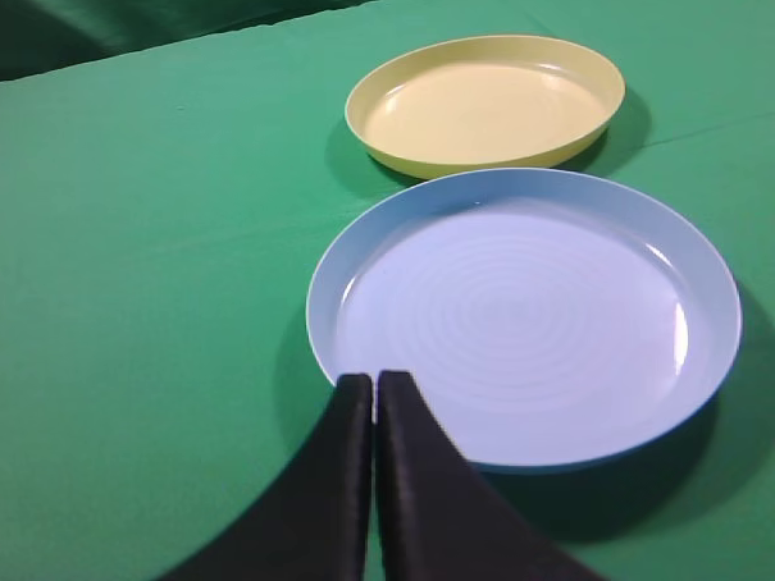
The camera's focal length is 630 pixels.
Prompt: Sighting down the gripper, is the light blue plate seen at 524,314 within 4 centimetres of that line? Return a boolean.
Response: False

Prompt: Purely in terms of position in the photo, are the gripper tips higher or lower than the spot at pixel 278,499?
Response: Higher

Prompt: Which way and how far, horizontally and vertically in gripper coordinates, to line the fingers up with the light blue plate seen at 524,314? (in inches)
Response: 3.0 inches to the right and 2.7 inches down

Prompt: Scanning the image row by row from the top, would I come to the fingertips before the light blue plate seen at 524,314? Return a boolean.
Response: False

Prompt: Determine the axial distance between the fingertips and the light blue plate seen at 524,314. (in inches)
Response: Approx. 7.2 inches

